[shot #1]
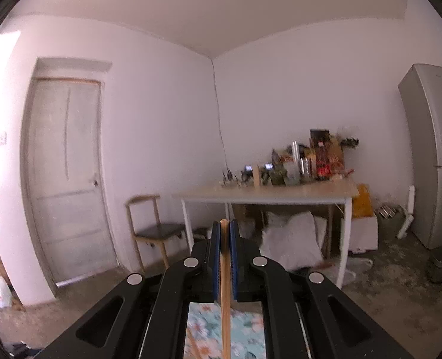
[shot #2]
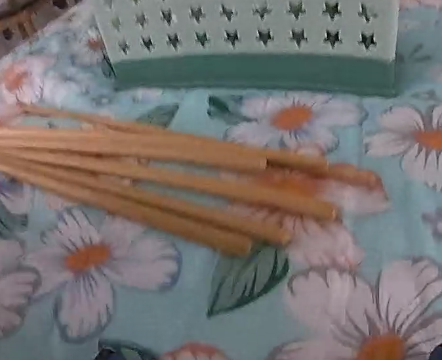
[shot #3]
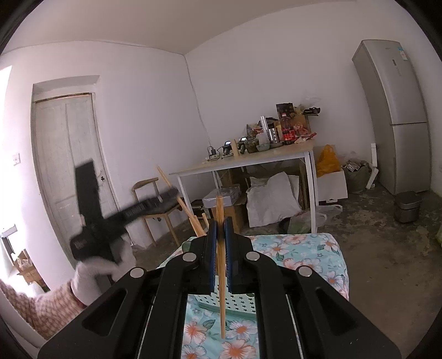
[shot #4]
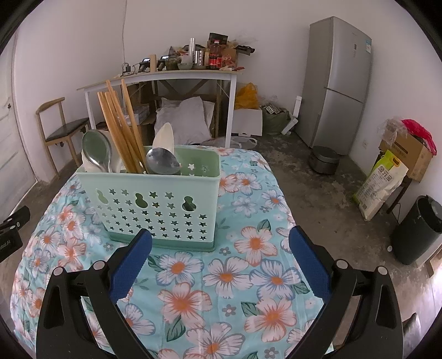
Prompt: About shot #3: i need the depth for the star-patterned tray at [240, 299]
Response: 0.26 meters.

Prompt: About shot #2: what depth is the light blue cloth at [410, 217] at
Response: 0.14 meters.

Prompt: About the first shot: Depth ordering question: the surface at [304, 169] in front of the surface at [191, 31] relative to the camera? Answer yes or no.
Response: Yes.

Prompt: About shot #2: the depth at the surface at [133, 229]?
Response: 0.16 meters.

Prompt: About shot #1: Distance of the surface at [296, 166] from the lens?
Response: 1.26 meters.

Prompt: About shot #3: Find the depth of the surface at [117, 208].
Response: 1.71 meters.

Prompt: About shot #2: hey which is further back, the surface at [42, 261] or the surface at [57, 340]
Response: The surface at [42, 261].

